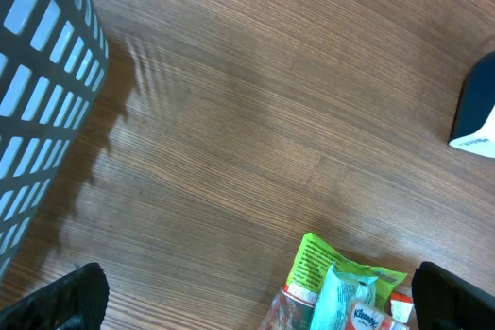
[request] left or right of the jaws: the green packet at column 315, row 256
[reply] The answer is right.
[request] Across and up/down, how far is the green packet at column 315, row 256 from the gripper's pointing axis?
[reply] The gripper should go 60mm to the right and 160mm down.
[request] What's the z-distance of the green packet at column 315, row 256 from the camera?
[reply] Estimated at 336mm.
